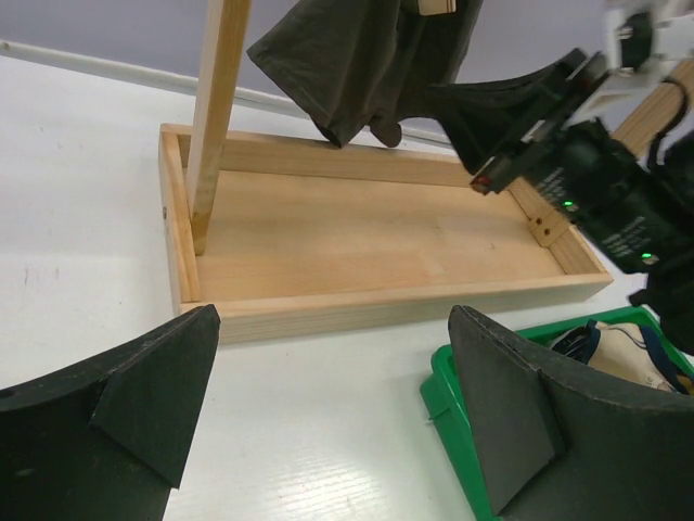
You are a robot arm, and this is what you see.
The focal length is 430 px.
If you measured straight from point 279,204 to point 671,197 with a ruler, what would you get?
About 37.0 centimeters apart.

what depth is point 63,67 at
I'd estimate 52.8 centimeters.

how far is it point 176,386 to point 30,70
That's roughly 55.5 centimeters.

